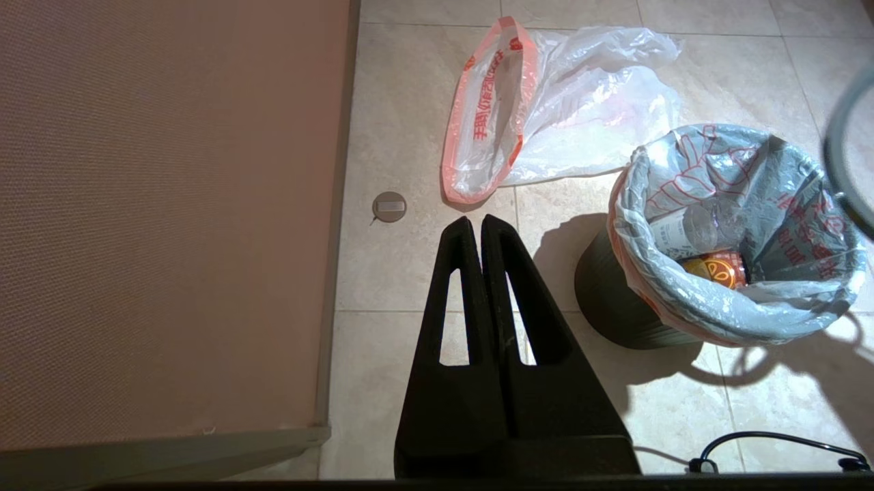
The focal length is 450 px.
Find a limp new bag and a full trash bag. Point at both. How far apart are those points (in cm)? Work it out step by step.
Limp new bag: at (581, 101), depth ≈ 84.1 cm
Full trash bag: at (724, 301), depth ≈ 42.7 cm
Offset in the image plane ≈ 33.2 cm
Depth offset = 84.1 − 42.7 = 41.4 cm
Distance = √(offset in the image plane² + depth offset²) = √(33.2² + 41.4²) = 53.1 cm
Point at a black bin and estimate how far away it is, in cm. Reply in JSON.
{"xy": [608, 301], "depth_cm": 62.3}
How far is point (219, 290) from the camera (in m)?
0.358
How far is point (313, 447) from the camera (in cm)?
63.1
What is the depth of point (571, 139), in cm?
82.4
